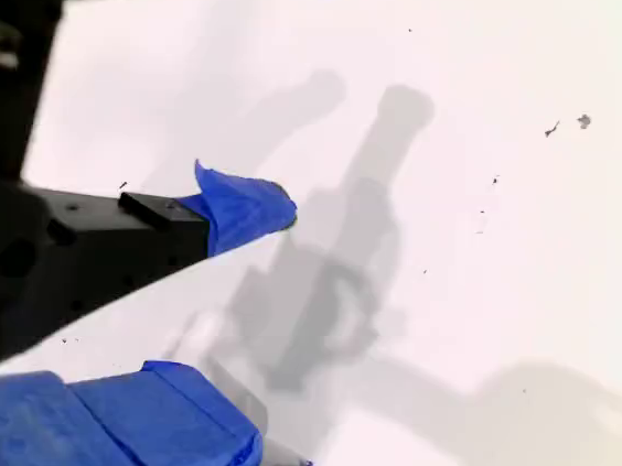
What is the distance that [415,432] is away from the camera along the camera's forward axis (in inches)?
4.17

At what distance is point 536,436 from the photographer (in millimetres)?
92

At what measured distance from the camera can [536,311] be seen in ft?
0.318

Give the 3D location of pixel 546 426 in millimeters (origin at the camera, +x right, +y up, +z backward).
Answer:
(50, -42, -92)

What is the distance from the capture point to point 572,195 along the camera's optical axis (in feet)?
0.316

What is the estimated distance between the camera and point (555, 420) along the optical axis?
0.091 metres

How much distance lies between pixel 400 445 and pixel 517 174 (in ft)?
0.237

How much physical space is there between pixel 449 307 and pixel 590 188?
4.1cm

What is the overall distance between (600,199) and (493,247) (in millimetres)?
24

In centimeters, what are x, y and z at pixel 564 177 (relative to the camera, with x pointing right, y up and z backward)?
(5.7, 1.2, -9.8)

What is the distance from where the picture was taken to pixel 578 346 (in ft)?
0.299

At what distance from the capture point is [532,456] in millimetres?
92

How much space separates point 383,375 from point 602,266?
57 mm

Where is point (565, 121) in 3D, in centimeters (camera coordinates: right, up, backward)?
(5.8, 2.6, -9.9)

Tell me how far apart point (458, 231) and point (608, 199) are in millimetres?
32

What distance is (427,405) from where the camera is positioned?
0.347 feet

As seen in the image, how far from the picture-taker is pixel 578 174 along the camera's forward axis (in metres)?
0.096

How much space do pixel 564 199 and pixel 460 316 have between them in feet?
0.117
